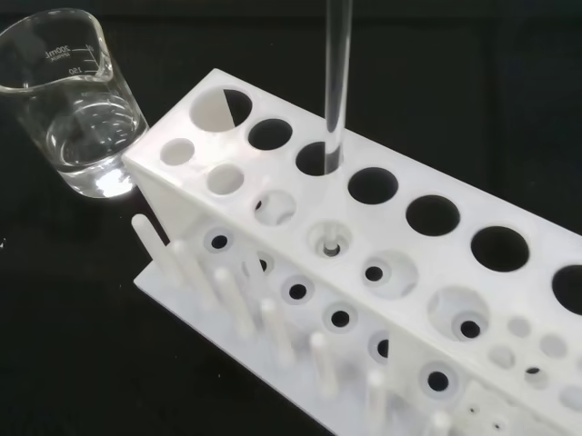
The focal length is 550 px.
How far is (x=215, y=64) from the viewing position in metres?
0.425

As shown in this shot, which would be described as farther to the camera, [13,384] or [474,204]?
[13,384]

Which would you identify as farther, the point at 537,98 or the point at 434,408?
the point at 537,98

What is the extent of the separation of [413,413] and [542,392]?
0.091 metres

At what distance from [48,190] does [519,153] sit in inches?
12.05

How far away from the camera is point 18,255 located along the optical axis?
348 millimetres

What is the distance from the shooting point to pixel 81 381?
0.979ft

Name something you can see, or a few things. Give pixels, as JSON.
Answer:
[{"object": "glass rod", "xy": [336, 81]}]

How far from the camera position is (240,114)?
0.292 m

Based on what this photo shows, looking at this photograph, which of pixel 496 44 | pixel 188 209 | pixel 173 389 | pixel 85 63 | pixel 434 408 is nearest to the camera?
pixel 434 408

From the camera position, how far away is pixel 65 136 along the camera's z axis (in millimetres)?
323

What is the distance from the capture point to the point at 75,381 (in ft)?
0.979

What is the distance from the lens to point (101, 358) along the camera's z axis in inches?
11.98

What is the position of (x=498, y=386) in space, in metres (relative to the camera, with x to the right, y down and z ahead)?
(0.068, 0.056, 0.185)

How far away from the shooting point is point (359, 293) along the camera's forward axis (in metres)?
0.210

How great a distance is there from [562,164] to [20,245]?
0.338 meters

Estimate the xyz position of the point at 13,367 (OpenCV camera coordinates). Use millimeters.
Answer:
(-154, 82, 307)

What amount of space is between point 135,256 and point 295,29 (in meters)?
0.221
